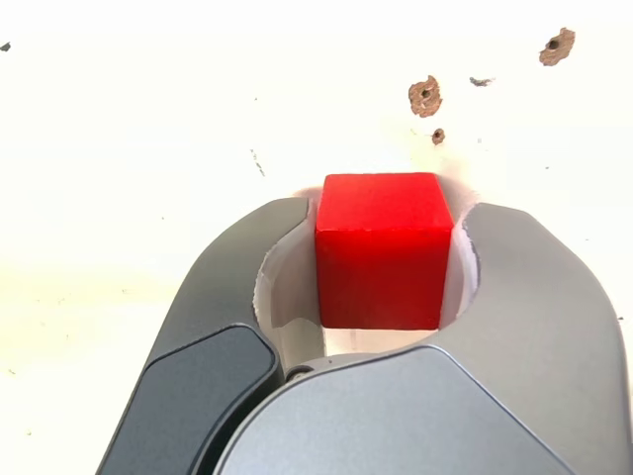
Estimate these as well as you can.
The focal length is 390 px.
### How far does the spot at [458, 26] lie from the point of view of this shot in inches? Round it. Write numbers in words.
Four inches

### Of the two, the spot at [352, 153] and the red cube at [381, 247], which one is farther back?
The spot at [352, 153]

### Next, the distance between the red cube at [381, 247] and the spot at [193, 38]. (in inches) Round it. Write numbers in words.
Three inches

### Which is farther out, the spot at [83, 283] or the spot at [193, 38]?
The spot at [83, 283]

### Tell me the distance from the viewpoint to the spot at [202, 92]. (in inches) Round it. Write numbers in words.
Five inches

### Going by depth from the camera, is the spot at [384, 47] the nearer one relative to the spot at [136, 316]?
Yes

